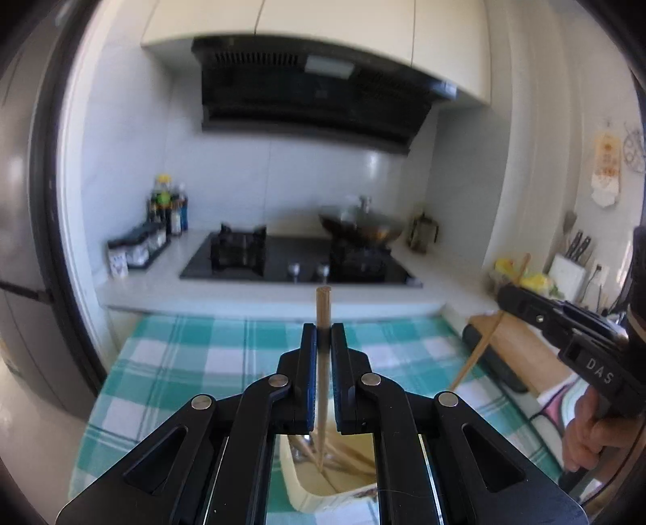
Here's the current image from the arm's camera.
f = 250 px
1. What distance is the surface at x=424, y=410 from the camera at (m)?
approximately 0.064 meters
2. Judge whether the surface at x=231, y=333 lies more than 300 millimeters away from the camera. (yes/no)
yes
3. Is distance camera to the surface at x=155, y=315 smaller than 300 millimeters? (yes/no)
no
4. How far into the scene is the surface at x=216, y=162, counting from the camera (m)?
approximately 0.933 meters
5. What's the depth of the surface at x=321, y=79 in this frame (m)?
approximately 0.702 meters
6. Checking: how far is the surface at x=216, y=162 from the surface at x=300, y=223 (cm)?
approximately 46.9 centimeters
